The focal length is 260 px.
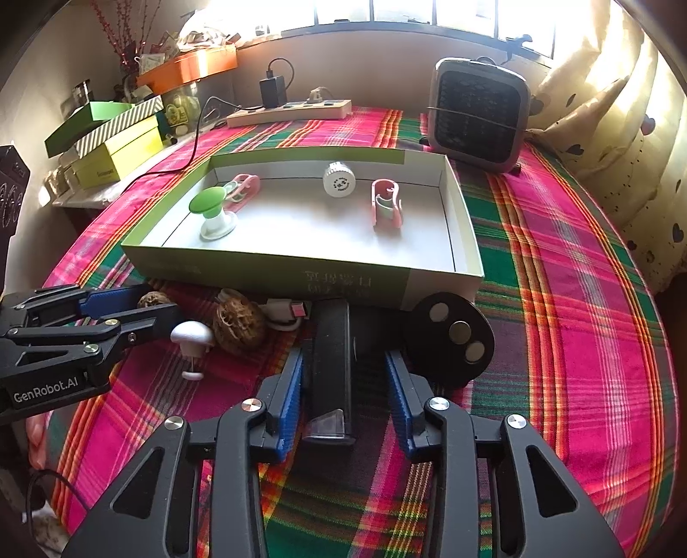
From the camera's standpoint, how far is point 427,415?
75 mm

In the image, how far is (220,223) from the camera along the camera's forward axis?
190 mm

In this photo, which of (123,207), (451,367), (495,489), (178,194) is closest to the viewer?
(495,489)

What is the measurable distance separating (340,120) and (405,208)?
0.31m

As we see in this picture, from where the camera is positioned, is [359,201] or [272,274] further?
[359,201]

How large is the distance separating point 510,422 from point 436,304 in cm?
6.9

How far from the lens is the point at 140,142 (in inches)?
14.73

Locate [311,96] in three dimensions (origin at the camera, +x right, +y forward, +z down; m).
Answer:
(-0.057, 0.407, -0.367)

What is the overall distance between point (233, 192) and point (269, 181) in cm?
5.1

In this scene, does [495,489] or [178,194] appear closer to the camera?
[495,489]

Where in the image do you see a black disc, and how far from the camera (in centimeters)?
(452, 338), 11.2 centimeters

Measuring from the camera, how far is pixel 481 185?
0.775ft

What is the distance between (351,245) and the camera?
17.9 centimetres

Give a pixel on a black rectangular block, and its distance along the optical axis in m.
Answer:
(330, 368), 0.102 m

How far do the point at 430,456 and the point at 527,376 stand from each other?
8.9 centimetres

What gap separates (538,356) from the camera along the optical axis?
0.12 metres

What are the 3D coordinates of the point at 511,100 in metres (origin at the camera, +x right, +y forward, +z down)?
(0.177, 0.180, -0.196)

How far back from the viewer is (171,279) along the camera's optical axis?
162 millimetres

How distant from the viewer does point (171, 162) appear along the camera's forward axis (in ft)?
1.14
